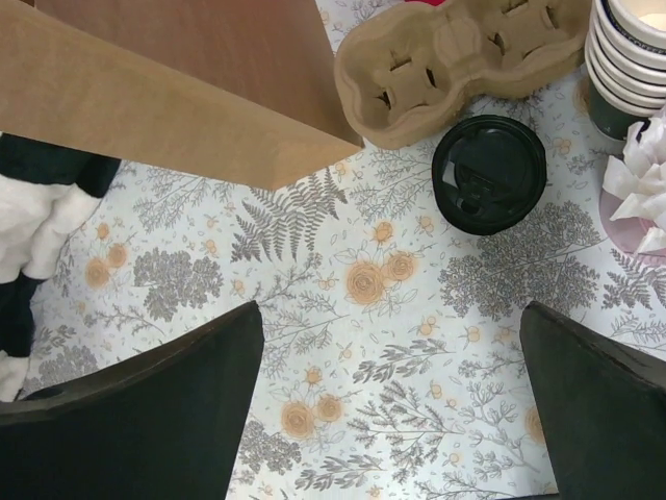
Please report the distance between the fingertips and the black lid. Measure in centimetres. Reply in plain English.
Distance from the fingertips to the black lid: 26 cm.
